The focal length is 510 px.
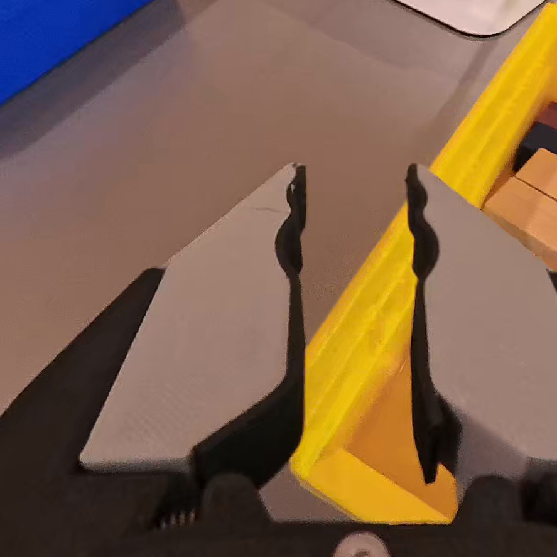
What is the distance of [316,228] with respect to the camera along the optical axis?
31.3cm

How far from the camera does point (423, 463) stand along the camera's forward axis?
0.226 metres

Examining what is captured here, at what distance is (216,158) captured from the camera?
13.93 inches

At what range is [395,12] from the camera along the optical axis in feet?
1.362

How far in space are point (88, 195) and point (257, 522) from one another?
326 mm

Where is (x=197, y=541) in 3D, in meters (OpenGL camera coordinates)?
(-0.007, -0.026, -0.057)

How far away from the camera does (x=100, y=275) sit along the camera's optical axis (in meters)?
0.319

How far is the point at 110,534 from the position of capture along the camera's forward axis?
6.3cm

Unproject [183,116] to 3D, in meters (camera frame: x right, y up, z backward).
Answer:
(-0.067, 0.124, -0.381)

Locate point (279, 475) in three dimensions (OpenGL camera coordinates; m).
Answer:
(0.004, -0.087, -0.248)

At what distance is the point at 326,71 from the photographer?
0.387 m

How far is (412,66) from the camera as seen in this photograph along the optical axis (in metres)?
0.376

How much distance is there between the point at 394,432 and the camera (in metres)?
0.246
